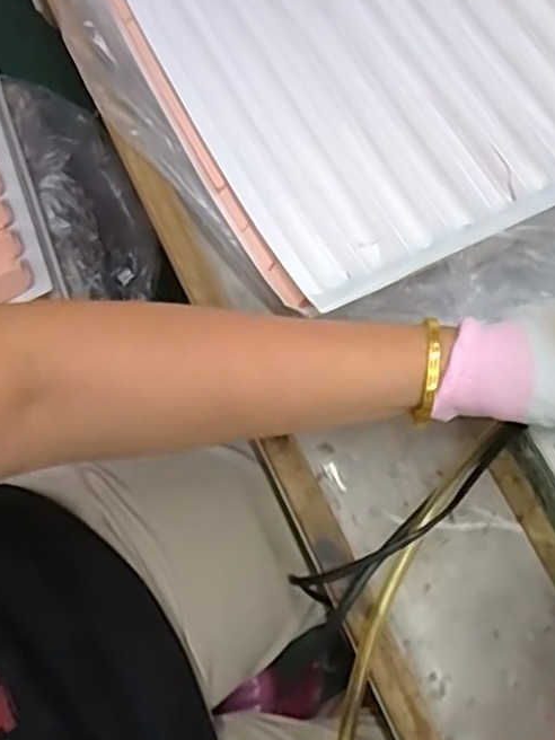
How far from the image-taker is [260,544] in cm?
53.6

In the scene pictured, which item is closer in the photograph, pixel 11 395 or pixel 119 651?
pixel 11 395

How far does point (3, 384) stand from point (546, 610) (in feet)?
1.036

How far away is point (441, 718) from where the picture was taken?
1.359 ft

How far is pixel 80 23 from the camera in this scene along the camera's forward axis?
48.5 centimetres

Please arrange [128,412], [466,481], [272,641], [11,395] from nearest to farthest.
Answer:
1. [11,395]
2. [128,412]
3. [466,481]
4. [272,641]

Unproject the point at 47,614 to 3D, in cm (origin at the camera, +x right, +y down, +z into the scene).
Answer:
(-10.0, 10.4, 34.5)

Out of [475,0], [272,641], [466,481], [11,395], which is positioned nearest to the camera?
[11,395]

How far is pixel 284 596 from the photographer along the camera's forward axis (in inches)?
21.57

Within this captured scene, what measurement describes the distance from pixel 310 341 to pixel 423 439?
0.408ft

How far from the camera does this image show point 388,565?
402 millimetres

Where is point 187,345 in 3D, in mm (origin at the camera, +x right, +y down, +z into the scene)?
(-43, -13, 354)

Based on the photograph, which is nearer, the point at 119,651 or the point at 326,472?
the point at 119,651

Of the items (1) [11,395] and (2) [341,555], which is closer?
(1) [11,395]

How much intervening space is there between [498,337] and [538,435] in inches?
2.81

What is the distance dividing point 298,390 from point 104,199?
468 millimetres

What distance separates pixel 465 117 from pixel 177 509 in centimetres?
33.1

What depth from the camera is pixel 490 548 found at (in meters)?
0.435

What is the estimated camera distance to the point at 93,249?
719mm

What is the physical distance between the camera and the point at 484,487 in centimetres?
43.9

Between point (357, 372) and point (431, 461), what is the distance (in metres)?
0.113

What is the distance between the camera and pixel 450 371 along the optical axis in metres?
0.366

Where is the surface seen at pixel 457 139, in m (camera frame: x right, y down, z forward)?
(0.117, -0.149, 0.453)
